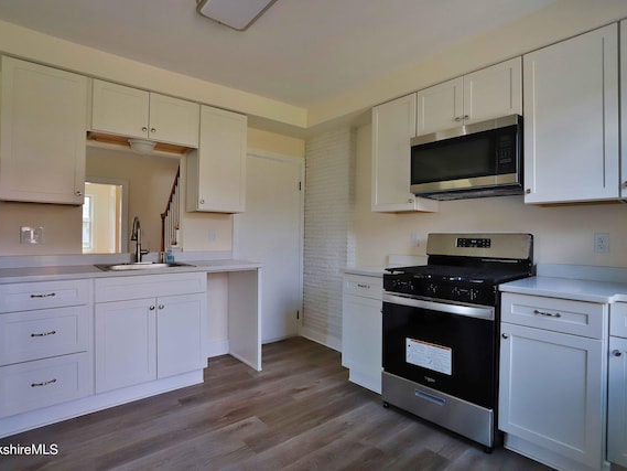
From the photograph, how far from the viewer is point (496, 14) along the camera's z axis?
199cm

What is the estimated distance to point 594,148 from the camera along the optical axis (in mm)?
1766

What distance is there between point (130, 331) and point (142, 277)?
0.36 metres

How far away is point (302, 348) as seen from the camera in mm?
3582

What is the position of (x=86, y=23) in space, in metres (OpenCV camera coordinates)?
(-1.38, -1.28, 2.19)

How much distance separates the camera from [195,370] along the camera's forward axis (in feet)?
8.88

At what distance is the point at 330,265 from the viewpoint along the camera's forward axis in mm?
3650

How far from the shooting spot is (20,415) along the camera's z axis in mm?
2095

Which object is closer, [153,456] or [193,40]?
[153,456]

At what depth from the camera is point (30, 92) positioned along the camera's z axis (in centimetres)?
231

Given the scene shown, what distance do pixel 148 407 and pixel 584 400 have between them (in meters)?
2.52

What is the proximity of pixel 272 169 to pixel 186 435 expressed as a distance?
2.56 m

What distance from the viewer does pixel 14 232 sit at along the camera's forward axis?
2472 mm

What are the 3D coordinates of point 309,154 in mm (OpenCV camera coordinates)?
(-46, -909, 3968)

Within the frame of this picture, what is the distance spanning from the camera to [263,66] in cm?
268

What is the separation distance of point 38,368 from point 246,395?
1256 mm

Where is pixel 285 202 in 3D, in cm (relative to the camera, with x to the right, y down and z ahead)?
(-30, -36, 388)

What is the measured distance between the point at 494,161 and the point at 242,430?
2213 mm

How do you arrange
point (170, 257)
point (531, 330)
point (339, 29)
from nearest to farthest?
point (531, 330)
point (339, 29)
point (170, 257)

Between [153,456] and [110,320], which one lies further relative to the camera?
[110,320]

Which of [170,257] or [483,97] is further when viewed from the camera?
[170,257]

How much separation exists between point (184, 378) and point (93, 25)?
96.4 inches

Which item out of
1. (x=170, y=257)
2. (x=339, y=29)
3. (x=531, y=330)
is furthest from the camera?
(x=170, y=257)
